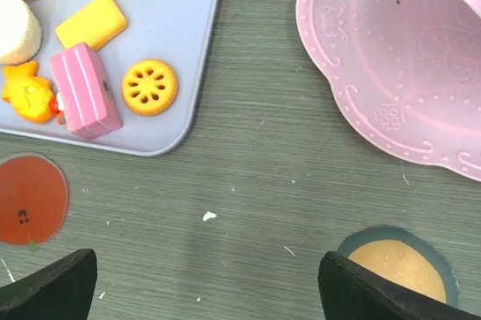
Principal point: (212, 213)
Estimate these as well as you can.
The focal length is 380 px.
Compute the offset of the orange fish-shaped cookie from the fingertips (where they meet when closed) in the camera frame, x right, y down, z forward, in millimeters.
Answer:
[-146, -115, 159]
